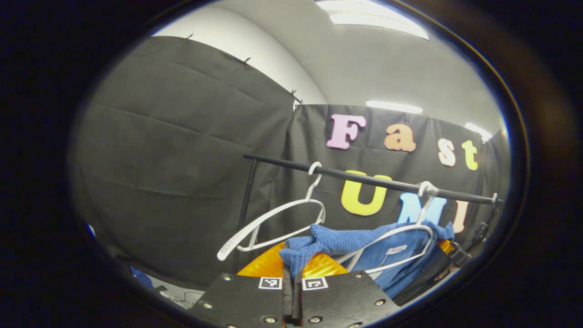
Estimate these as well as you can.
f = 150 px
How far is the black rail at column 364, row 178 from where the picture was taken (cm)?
Around 25.8 centimeters
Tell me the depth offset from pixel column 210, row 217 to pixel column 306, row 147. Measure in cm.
Around 40.8 centimeters
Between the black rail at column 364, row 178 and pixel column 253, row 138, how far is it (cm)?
Around 85.3 centimeters
